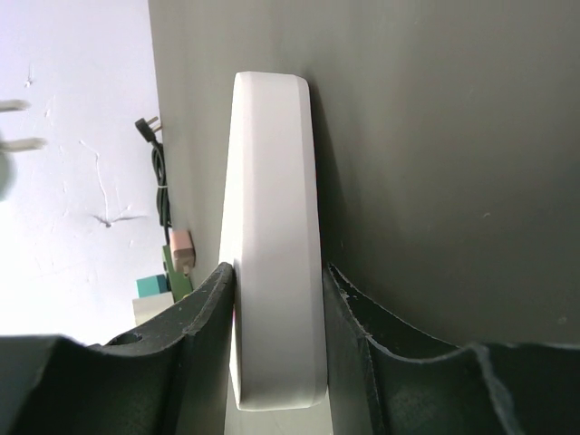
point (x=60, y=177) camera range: 632 mm
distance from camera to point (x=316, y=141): 162 mm
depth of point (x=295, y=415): 228 mm
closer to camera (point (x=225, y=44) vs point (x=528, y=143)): point (x=528, y=143)
